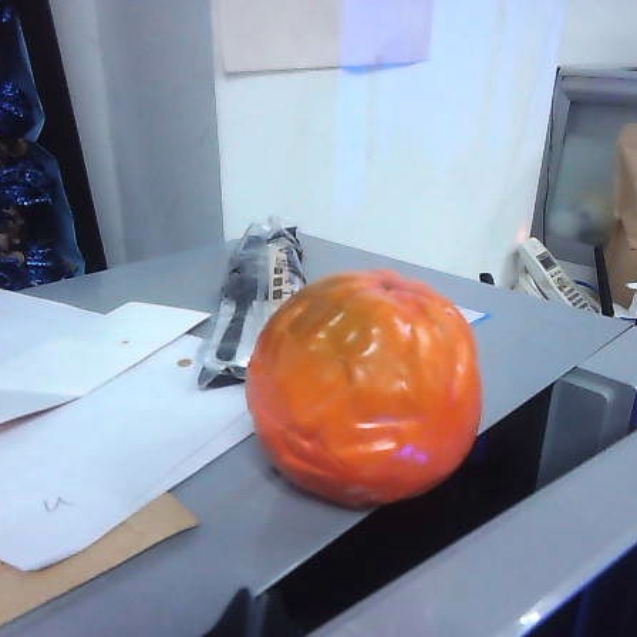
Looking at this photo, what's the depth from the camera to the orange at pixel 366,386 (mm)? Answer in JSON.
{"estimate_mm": 183}
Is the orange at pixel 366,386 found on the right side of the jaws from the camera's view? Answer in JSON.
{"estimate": true}
